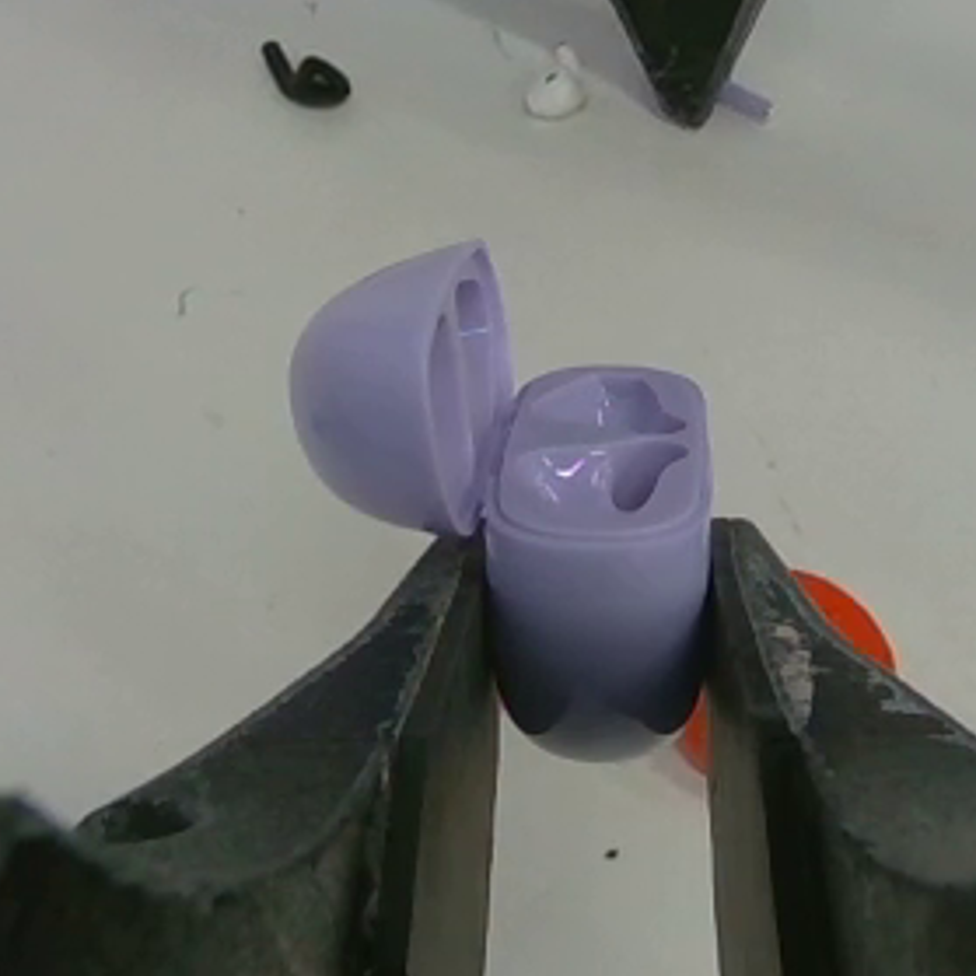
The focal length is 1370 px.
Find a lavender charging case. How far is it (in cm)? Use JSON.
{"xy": [582, 470], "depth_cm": 12.5}
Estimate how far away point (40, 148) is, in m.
0.369
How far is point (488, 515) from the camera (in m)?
0.118
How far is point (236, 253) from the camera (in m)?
0.353
